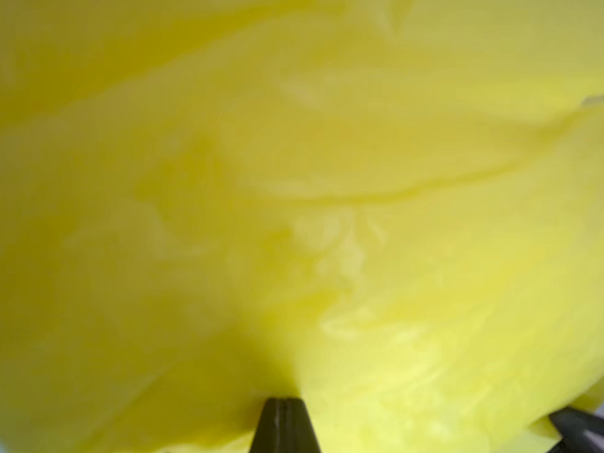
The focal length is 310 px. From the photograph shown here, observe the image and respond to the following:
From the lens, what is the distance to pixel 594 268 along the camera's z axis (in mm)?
102

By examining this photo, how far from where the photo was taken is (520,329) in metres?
0.10

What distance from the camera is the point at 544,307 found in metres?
0.10

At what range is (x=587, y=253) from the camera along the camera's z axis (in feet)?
0.32

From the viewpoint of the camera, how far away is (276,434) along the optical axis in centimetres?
7.4

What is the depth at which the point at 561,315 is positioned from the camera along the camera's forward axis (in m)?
0.11

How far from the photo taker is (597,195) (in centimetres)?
9.3

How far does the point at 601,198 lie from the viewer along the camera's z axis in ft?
0.31

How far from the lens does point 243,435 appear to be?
0.376 feet
